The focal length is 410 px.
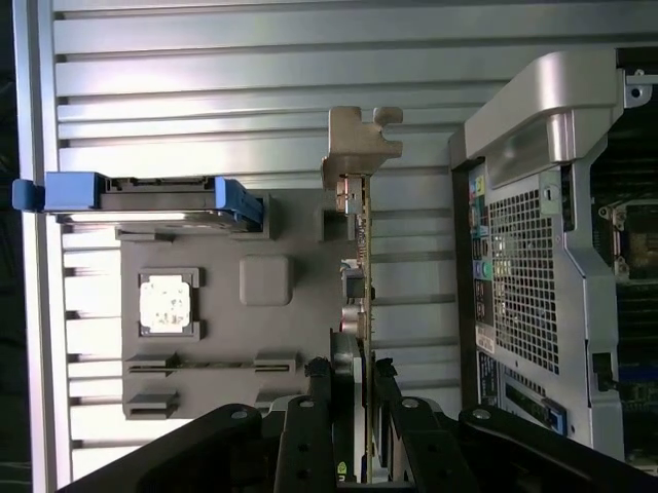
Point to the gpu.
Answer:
(362, 256)

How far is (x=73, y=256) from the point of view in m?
0.376

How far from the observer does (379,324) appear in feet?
1.238

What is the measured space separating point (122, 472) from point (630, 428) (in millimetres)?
435

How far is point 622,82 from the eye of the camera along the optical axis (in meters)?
0.209

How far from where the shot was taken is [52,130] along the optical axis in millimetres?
375

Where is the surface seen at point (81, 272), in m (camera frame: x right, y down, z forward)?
(-0.232, 0.020, 0.378)

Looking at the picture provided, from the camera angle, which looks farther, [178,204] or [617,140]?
[617,140]

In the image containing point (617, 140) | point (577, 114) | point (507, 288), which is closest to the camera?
point (577, 114)

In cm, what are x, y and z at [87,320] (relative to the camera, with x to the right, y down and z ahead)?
(-22.5, 6.5, 37.6)

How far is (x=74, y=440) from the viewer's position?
377mm

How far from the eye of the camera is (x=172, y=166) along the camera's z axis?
1.239 feet

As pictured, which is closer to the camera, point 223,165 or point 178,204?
point 178,204

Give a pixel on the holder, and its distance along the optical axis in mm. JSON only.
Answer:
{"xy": [297, 236], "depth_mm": 371}

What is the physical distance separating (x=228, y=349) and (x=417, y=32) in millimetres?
344

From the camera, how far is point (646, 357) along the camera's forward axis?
0.358m

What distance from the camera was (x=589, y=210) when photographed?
0.223m

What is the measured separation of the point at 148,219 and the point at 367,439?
0.548ft

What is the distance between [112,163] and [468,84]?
0.342 meters
